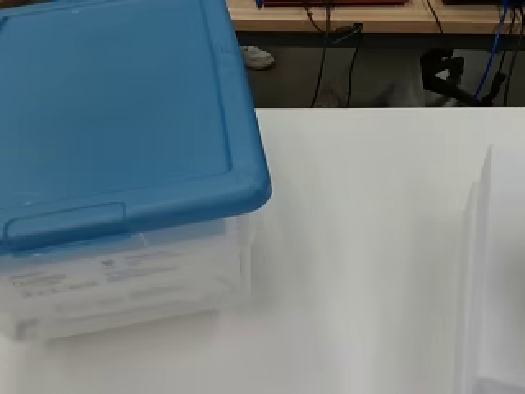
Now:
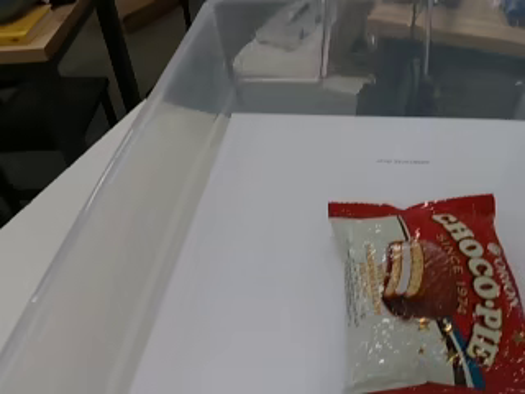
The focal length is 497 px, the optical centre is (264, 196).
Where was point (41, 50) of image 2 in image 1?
out of view
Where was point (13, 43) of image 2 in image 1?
out of view
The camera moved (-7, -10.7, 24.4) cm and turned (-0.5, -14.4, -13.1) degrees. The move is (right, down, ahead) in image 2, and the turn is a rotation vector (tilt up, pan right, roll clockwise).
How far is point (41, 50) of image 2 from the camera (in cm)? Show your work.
Match in image 1: out of view, so can't triangulate
Estimated depth ≈ 91.4 cm
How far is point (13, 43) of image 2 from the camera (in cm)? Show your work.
Match in image 1: out of view, so can't triangulate
Estimated depth ≈ 92.1 cm
